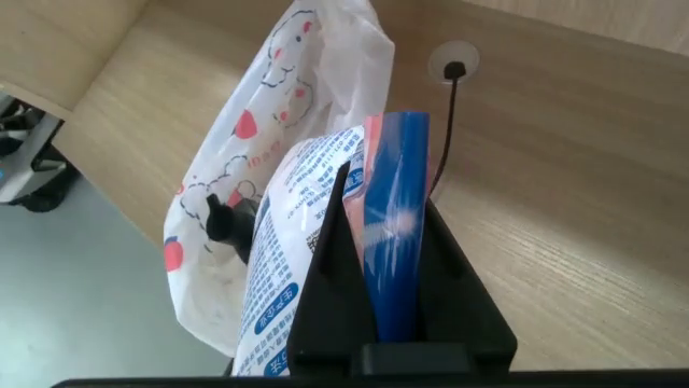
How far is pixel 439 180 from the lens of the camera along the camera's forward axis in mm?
325

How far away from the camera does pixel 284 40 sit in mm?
331

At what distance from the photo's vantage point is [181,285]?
32.2cm

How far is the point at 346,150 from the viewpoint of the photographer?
14.5 centimetres
